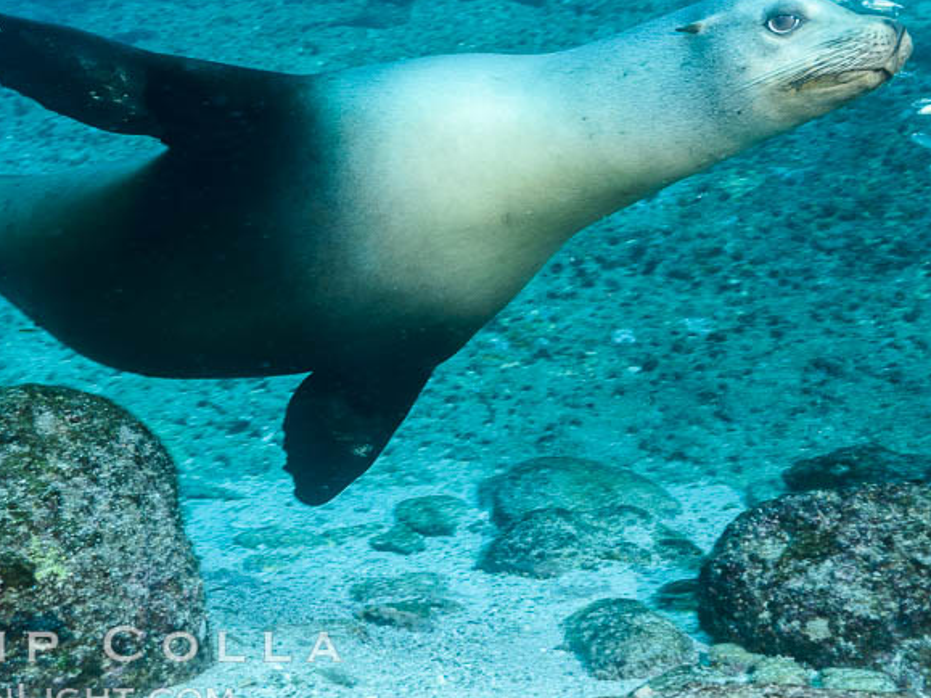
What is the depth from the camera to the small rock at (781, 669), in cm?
255.9
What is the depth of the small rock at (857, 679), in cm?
240.8
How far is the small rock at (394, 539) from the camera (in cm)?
403.1
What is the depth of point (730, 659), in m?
2.643
